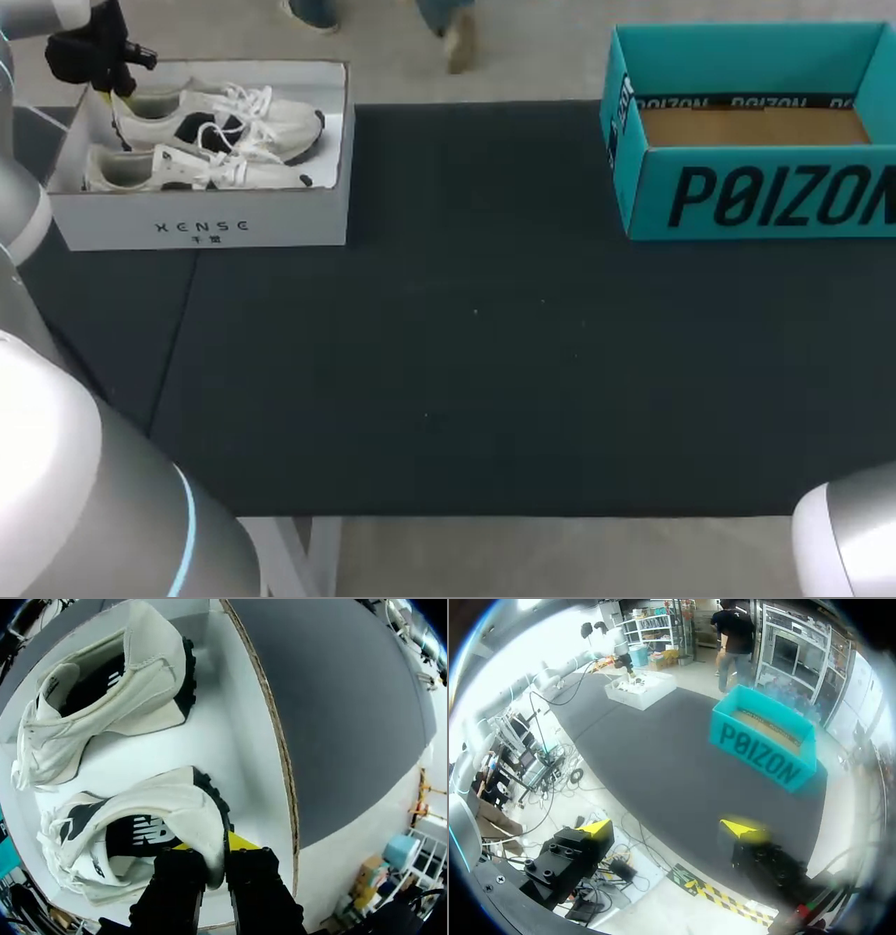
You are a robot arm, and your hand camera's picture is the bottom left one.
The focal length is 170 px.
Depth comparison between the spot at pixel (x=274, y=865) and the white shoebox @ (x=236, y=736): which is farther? white shoebox @ (x=236, y=736)
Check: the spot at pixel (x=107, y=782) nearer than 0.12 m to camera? no
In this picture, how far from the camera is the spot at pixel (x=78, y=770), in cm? 15.6
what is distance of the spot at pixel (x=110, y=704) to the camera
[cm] 8.3
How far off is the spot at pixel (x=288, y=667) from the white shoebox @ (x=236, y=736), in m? 0.131
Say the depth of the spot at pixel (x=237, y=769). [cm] 17.6
